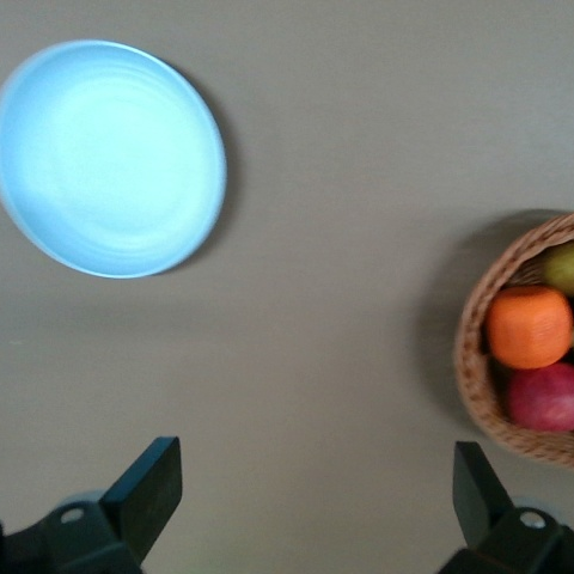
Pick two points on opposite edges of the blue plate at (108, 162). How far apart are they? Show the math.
Real size ≈ 19.9 cm
Opposite edges: (107, 42), (107, 276)
Size in pixels = 276 − 42 = 234 px
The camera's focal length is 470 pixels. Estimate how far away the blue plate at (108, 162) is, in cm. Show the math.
Distance = focal length × real size / size in pixels = 470 × 19.9 / 234 = 40.0 cm
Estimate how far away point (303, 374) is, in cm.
47.9
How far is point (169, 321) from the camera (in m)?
0.461
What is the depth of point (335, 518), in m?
0.523
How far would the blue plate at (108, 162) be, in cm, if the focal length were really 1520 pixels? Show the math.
Distance = focal length × real size / size in pixels = 1520 × 19.9 / 234 = 129.3 cm
